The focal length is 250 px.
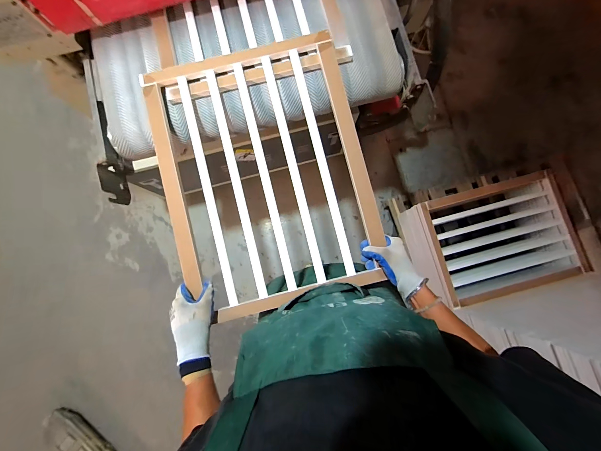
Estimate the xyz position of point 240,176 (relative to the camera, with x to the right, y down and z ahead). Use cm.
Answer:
(-14.1, -11.7, 60.4)

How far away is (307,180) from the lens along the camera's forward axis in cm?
60.5

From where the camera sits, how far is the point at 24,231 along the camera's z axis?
173.3 cm

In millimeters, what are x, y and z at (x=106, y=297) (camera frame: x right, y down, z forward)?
(-1267, 465, 1658)

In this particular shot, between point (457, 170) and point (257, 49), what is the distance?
4.705 ft

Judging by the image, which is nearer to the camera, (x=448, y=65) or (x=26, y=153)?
(x=26, y=153)

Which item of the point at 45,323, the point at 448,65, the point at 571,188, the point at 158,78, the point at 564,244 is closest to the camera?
the point at 158,78

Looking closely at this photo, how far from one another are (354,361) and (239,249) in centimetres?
39.7

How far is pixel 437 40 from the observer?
2.869ft

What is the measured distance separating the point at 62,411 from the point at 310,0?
2.50 m

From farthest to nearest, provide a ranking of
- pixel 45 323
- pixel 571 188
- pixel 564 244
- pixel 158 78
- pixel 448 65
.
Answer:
pixel 448 65
pixel 45 323
pixel 571 188
pixel 564 244
pixel 158 78

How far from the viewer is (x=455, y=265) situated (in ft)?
4.23

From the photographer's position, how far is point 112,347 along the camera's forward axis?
165.5cm

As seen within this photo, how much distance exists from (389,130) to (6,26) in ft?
5.22

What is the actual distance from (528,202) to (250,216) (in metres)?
1.45

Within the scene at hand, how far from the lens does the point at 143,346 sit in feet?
5.54

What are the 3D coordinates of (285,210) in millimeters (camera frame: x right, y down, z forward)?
(-35, -36, 598)

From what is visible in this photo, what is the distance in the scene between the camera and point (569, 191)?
1.40 meters

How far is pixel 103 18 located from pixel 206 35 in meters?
0.25

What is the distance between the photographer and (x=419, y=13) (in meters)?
0.89

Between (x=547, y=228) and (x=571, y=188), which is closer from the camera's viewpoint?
(x=547, y=228)

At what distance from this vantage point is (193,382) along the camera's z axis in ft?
1.59

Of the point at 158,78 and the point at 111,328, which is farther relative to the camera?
the point at 111,328
